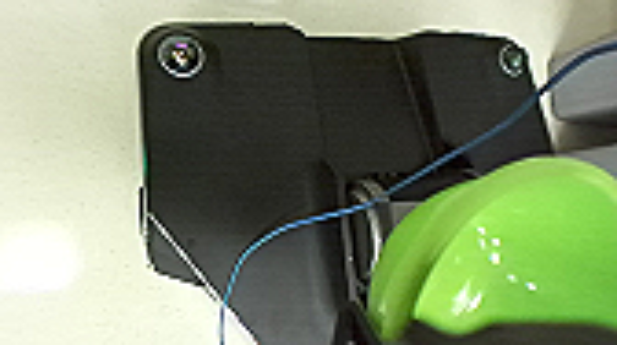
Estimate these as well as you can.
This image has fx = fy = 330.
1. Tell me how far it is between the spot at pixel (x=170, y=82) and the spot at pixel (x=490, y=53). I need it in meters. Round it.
Approx. 0.52 m.
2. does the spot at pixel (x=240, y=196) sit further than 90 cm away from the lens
No.
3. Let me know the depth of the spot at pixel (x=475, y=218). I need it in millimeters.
Approx. 131 mm.
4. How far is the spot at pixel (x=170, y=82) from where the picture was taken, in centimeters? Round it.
Approx. 41 cm.
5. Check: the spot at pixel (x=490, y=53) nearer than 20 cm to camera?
No.
